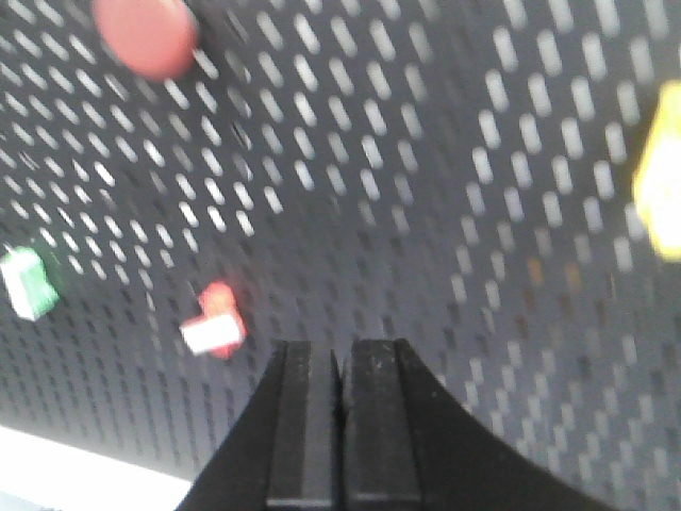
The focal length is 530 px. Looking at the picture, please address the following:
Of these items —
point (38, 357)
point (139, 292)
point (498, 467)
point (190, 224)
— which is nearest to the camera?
point (498, 467)

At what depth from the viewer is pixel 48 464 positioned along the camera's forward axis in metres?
0.419

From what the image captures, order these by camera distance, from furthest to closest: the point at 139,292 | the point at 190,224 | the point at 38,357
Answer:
the point at 38,357 → the point at 139,292 → the point at 190,224

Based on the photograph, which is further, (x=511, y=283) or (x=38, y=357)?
(x=38, y=357)

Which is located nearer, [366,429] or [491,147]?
[366,429]

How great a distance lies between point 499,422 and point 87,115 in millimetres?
270

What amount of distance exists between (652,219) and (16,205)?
1.093 feet

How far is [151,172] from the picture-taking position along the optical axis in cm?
27.8

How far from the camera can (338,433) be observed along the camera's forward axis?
81mm

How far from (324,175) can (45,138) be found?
158 mm

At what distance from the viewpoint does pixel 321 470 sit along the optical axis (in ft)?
0.236

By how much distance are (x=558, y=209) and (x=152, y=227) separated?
209 mm

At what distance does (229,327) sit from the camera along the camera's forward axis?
286 mm

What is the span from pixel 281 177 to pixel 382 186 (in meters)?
0.050

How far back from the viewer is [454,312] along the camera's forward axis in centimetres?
26.4

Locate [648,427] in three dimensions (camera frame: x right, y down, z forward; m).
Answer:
(0.153, 0.093, 0.264)

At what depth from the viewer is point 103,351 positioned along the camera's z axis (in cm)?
35.6

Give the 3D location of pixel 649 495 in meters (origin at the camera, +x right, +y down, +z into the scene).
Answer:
(0.165, 0.136, 0.282)

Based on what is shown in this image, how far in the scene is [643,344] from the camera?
24.5 centimetres

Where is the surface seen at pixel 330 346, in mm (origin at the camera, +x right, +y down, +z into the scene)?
(-5, 60, 294)

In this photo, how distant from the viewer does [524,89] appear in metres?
0.209

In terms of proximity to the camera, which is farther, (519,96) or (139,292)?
(139,292)

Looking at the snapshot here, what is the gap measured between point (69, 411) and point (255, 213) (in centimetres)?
25.2
